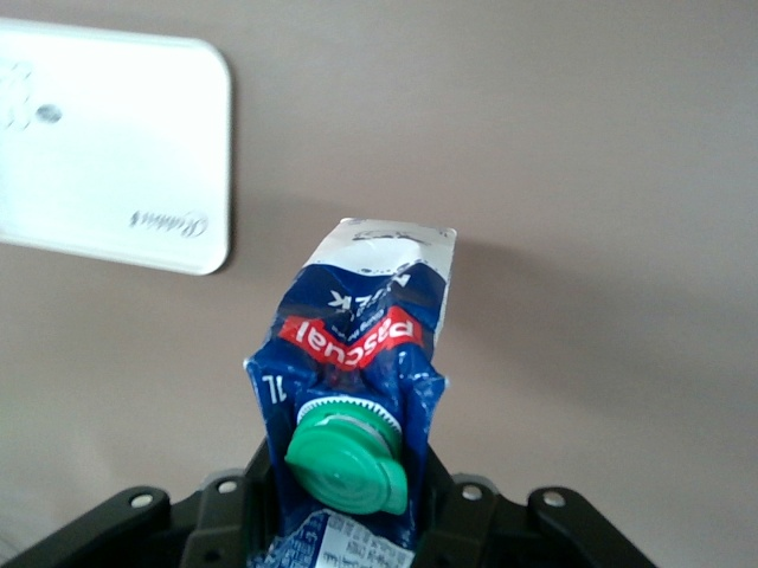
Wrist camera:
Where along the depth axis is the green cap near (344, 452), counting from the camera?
Depth: 11.6 centimetres.
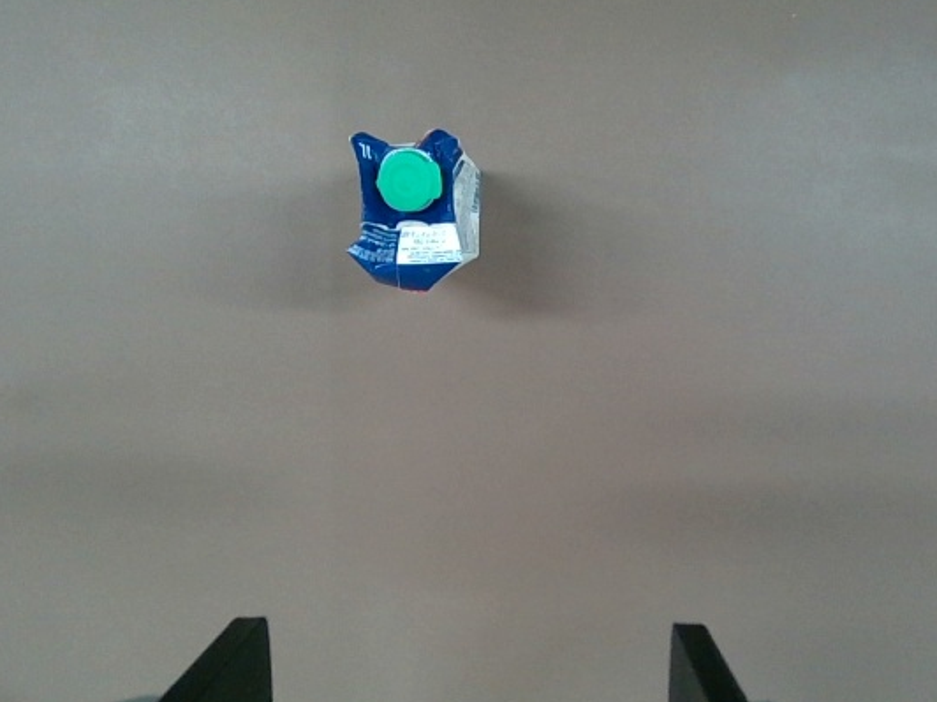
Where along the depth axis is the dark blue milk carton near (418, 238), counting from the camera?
Depth: 37.0 centimetres.
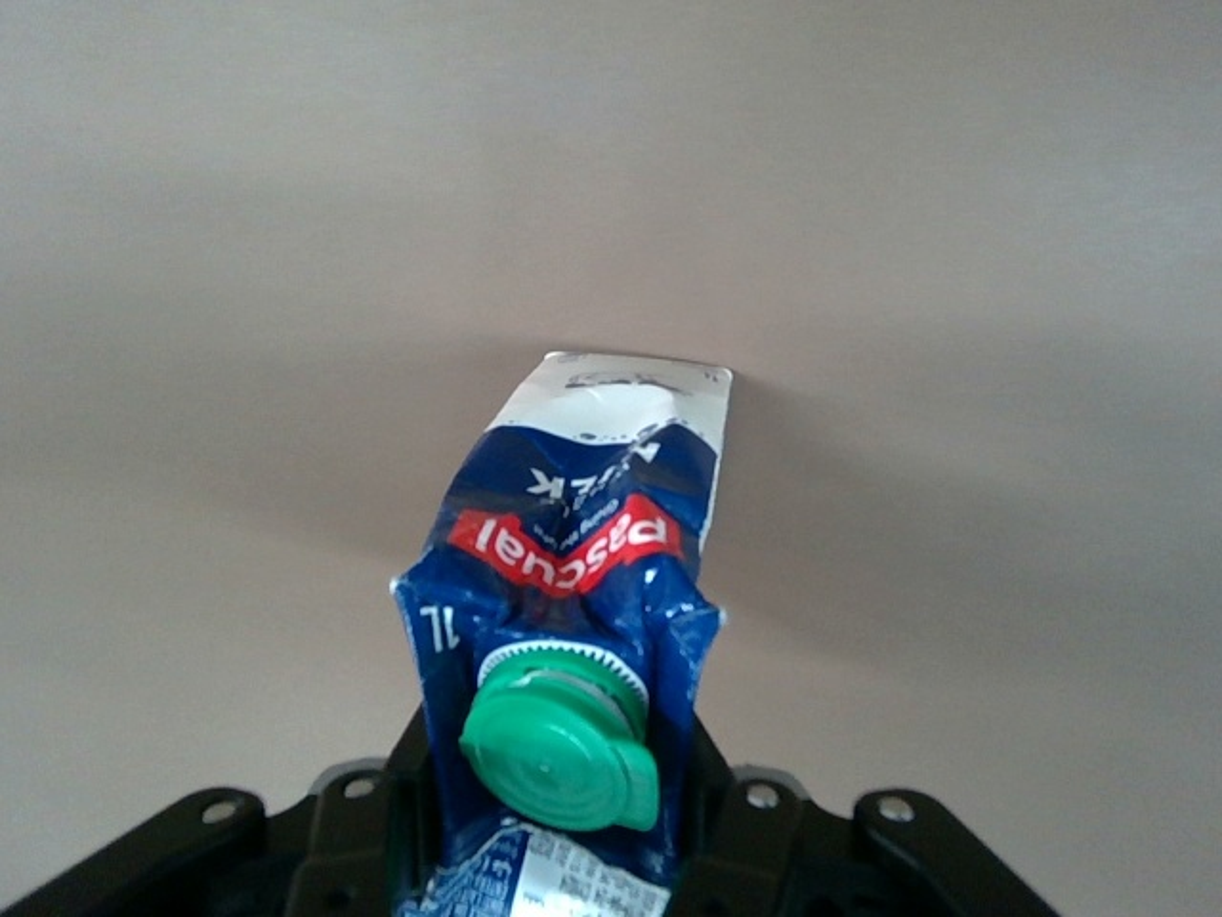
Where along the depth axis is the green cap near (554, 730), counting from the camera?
Depth: 11.8 centimetres.
